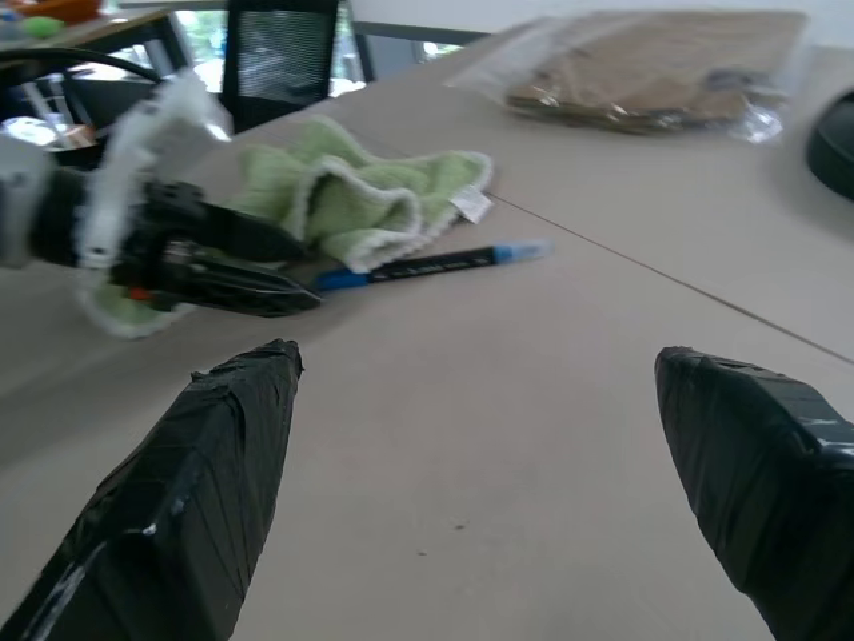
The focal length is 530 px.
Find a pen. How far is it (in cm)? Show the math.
Pixel: (499, 254)
Opposite edges: (315, 283), (551, 246)
Size in the image = √((551 - 315)² + (283 - 246)²) = 239 px
Actual size ≈ 14.6 cm
Distance = focal length × actual size / size in the image = 530 × 14.6 / 239 = 32.4 cm
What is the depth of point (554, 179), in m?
0.38
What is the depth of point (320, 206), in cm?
32.8
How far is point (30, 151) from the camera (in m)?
0.24
